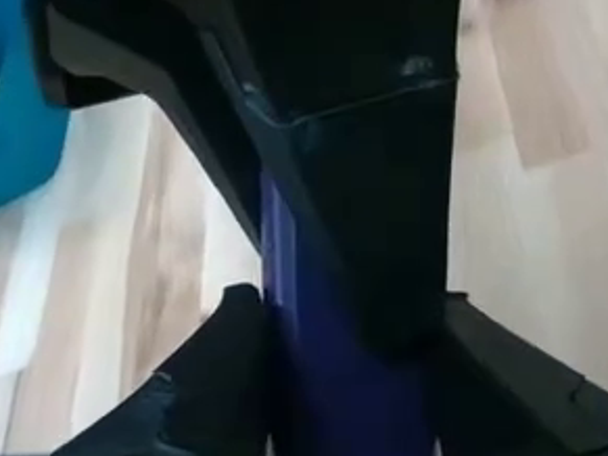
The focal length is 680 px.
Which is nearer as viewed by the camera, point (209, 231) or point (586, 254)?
point (586, 254)

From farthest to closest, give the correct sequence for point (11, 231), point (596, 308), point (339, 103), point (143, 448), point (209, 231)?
1. point (11, 231)
2. point (209, 231)
3. point (596, 308)
4. point (339, 103)
5. point (143, 448)

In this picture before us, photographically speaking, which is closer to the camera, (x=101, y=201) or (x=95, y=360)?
(x=95, y=360)

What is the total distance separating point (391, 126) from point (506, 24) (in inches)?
10.65

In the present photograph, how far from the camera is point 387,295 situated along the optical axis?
93 millimetres

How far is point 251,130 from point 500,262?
205 millimetres

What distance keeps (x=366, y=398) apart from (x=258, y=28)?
5.1 cm

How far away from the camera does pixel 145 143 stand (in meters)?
0.453

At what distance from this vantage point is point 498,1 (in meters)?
0.339

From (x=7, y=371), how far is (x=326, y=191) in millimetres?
397

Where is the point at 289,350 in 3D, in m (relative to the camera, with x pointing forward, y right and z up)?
(0.094, -0.002, -0.017)

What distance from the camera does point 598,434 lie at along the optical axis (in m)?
0.064

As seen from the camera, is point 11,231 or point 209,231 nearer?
point 209,231

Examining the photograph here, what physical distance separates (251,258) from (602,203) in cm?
17.0

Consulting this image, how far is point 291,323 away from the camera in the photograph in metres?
0.095

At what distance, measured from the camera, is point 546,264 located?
267 millimetres

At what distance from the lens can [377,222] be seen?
0.091m

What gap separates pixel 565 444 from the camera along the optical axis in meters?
0.062

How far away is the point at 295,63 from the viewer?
3.31 inches

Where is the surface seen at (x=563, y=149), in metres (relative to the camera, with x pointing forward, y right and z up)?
(0.284, 0.108, 0.033)

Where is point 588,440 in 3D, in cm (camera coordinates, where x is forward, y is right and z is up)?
(6.2, 2.6, -1.9)

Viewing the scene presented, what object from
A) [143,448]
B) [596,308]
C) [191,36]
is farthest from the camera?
[596,308]

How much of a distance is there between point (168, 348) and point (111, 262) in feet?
0.280
